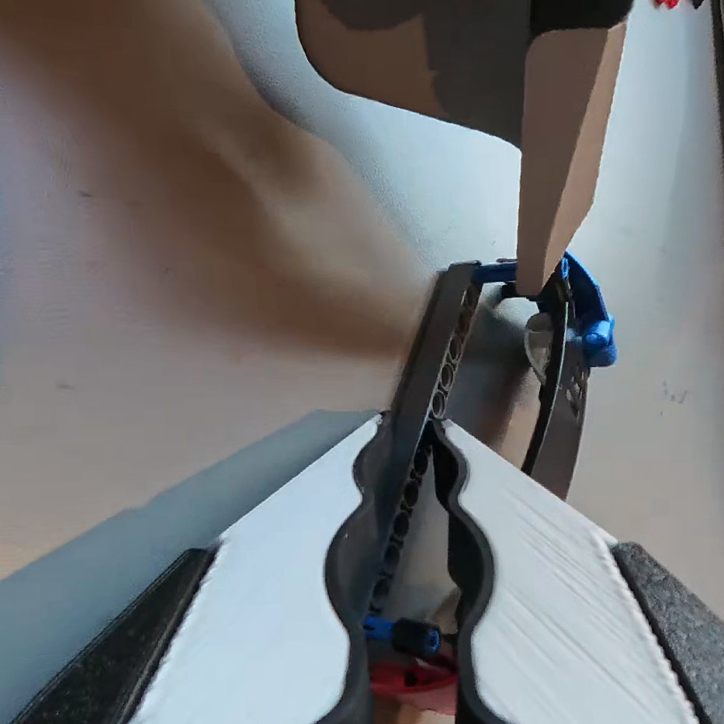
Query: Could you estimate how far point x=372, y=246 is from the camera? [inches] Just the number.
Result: 6.5
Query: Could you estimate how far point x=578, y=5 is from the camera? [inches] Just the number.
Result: 4.2
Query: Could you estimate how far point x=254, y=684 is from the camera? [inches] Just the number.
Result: 2.7
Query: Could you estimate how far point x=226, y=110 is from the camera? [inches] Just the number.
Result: 5.9
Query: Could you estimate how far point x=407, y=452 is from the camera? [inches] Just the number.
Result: 5.8
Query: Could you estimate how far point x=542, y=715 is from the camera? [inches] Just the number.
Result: 2.4
